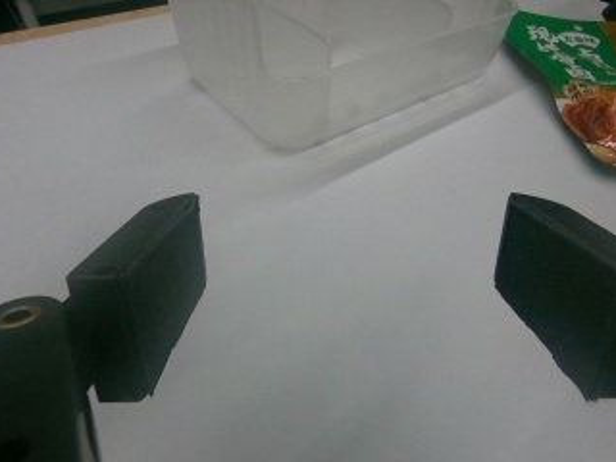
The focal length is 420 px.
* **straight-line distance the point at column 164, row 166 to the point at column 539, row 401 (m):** 0.217
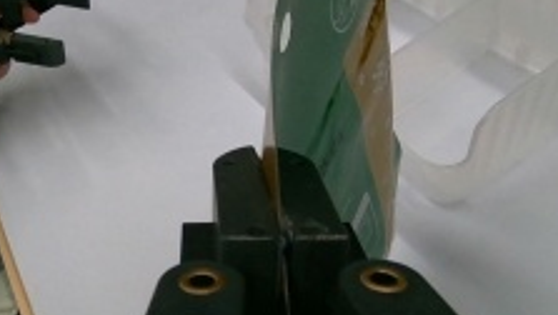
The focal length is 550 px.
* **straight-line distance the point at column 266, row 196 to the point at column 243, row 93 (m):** 0.371
